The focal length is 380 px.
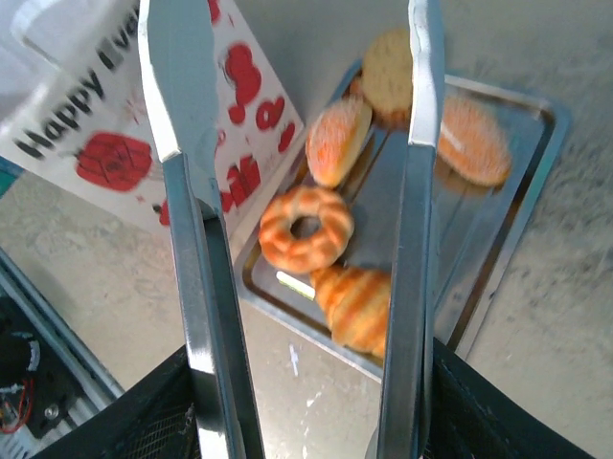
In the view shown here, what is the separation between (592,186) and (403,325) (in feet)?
1.31

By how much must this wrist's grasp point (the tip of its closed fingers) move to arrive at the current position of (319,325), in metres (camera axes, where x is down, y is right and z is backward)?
(0.071, 0.012, -0.299)

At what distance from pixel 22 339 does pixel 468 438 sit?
0.56 meters

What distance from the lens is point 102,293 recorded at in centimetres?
48.2

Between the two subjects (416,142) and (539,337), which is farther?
(539,337)

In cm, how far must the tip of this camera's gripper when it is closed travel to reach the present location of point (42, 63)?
23.9

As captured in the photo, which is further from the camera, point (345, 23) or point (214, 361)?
point (345, 23)

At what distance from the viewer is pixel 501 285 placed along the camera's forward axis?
0.36m

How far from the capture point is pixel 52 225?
54.3 centimetres

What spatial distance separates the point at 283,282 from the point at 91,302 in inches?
10.28

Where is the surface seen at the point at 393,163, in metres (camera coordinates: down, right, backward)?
(-0.074, 0.100, -0.435)

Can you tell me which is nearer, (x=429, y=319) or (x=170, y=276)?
(x=429, y=319)

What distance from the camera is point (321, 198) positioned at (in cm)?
41.5

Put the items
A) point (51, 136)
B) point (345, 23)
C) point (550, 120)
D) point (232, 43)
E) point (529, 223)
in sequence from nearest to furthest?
1. point (51, 136)
2. point (232, 43)
3. point (529, 223)
4. point (550, 120)
5. point (345, 23)

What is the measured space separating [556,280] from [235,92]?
0.36 m

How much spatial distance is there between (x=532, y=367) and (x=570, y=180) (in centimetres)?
19.2

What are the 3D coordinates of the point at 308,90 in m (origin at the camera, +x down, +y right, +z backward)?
(-0.183, 0.003, -0.501)

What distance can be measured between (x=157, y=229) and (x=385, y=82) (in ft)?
0.99

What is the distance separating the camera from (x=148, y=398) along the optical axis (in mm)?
67

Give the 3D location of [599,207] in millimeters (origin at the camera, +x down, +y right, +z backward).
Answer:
(-20, 287, -364)

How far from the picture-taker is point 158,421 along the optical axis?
0.07 meters

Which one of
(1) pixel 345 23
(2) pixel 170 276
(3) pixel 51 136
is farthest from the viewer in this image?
(1) pixel 345 23

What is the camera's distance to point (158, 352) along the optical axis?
0.43 meters

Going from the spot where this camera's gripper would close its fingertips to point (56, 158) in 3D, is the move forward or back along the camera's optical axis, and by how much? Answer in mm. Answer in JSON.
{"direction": "forward", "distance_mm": 151}

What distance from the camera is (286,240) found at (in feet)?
1.31

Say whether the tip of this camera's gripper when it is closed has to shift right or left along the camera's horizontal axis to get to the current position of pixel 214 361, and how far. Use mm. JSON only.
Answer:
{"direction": "left", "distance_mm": 21}

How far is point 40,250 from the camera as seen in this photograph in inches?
20.99
